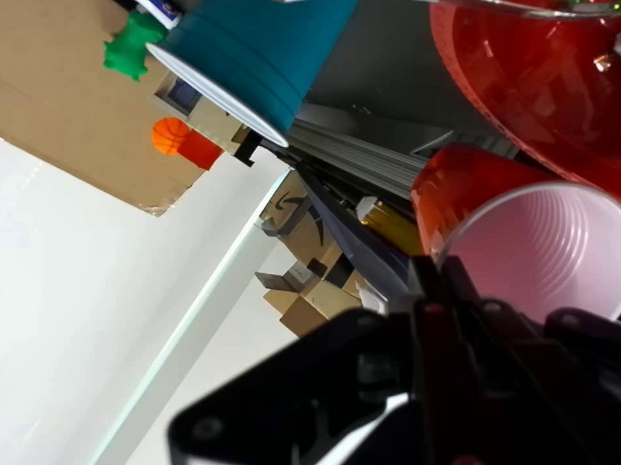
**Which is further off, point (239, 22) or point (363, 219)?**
point (363, 219)

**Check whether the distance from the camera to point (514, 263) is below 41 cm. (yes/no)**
yes

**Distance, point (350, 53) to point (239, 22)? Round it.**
23 cm

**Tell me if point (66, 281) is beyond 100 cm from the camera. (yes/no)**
yes

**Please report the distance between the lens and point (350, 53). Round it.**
46 cm

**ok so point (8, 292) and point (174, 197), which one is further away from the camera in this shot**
point (8, 292)

